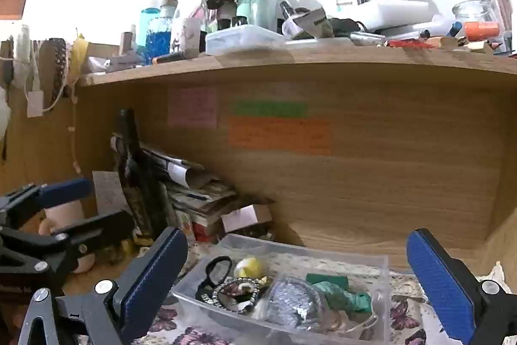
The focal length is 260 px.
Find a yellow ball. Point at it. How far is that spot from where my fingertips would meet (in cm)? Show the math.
Where the fingertips would meet: at (298, 230), depth ≈ 12.9 cm
Yellow ball: at (250, 266), depth ≈ 37.2 cm
Forward = object depth - fingertip depth = 37.2 - 12.9 = 24.3 cm
Right of the fingertips ≈ -7.1 cm
Down from the fingertips ≈ 12.8 cm
Distance = √(forward² + right² + down²) = √(24.3² + (-7.1)² + 12.8²) = 28.4 cm
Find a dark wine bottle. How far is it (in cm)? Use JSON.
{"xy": [133, 174], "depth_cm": 38.2}
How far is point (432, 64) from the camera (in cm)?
19.2
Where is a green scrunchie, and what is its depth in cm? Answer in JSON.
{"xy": [341, 296], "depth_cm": 29.2}
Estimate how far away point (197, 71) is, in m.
0.28
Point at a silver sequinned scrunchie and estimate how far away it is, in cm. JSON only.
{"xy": [295, 304], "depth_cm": 23.7}
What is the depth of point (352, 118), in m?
0.43
